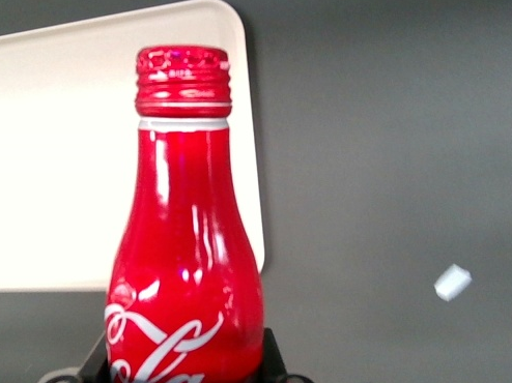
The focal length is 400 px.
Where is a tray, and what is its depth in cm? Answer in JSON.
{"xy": [29, 158], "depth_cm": 41.6}
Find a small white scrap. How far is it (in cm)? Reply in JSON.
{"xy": [453, 283], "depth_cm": 35.8}
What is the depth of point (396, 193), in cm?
35.2
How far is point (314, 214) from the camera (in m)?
0.371
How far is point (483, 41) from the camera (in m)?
0.313
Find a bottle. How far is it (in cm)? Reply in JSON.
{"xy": [185, 271], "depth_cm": 10.4}
